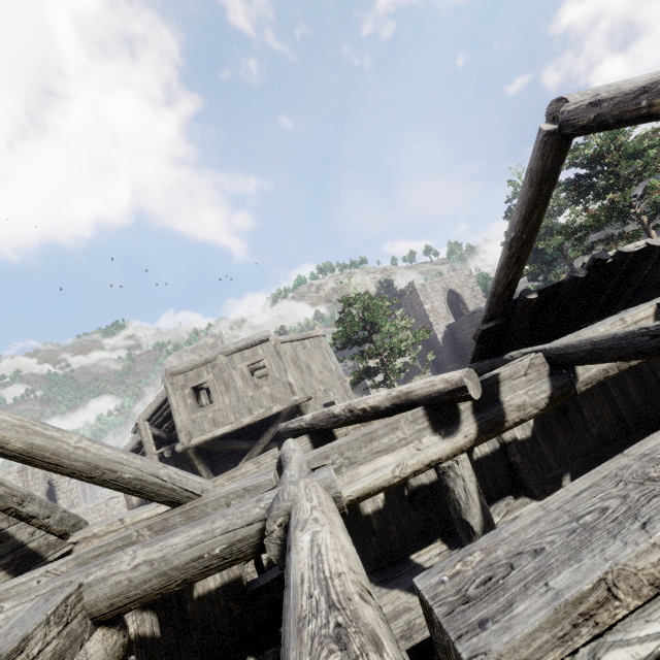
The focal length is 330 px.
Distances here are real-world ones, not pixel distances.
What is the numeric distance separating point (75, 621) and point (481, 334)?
6.70 metres

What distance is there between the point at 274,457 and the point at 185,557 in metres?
4.15

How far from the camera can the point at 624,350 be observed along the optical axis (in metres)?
4.25

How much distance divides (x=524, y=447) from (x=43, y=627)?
27.7 feet

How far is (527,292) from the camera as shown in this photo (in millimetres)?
6055

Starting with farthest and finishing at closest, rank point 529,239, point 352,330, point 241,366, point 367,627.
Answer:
point 352,330
point 241,366
point 529,239
point 367,627

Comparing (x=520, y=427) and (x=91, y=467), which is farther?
(x=520, y=427)

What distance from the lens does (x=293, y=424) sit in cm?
736

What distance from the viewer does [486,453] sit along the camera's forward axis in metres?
7.53

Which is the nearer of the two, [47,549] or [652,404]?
[47,549]

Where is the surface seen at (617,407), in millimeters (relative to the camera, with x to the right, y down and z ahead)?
(7092, 1923, 8148)

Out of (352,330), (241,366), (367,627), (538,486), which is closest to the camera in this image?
(367,627)

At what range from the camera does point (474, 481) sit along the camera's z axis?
4824 millimetres

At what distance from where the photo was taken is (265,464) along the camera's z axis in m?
6.73

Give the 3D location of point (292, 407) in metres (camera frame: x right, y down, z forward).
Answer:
(-1.51, 3.13, 13.27)

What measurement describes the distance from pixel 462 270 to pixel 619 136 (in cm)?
1974

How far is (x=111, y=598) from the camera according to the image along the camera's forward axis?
261 centimetres

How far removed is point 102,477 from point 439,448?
4417 mm

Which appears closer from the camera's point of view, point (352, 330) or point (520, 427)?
point (520, 427)

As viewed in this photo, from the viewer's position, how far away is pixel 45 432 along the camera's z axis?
3.79 m

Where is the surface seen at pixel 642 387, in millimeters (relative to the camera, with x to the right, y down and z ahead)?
(7891, 1443, 8320)

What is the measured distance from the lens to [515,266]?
5816mm

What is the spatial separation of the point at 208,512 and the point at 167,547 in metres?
1.51
